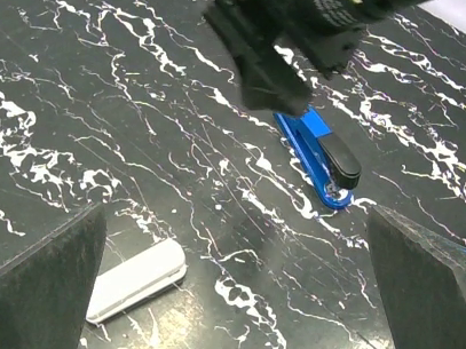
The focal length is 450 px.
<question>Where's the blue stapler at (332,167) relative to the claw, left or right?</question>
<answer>right</answer>
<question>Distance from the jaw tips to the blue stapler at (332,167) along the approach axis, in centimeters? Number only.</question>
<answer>22.5</answer>
